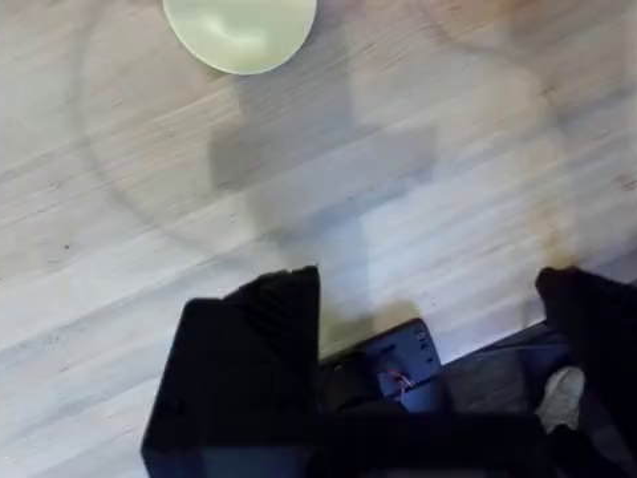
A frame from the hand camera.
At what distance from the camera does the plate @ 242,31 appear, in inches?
14.9 inches.
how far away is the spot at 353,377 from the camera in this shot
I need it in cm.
48.5 centimetres.
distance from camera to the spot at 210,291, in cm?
45.6 centimetres.
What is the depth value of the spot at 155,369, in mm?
477 millimetres.
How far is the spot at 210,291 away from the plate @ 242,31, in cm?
22.9 centimetres.
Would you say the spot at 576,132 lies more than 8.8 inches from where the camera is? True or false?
True.
